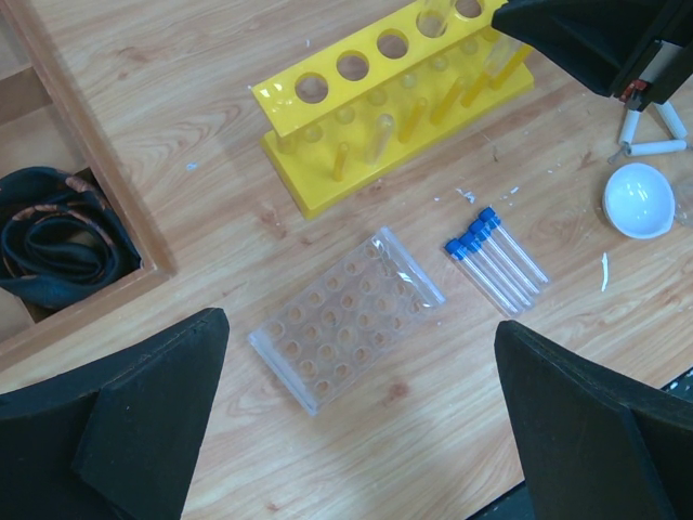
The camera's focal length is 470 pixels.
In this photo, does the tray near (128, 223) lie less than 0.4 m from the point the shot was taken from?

yes

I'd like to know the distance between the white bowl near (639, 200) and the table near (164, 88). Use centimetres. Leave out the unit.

41.3

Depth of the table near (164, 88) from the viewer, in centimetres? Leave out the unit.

38.9

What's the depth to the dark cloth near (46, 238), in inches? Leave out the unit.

12.6

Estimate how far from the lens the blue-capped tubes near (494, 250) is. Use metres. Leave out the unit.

0.391

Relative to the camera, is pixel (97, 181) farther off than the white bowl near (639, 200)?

no

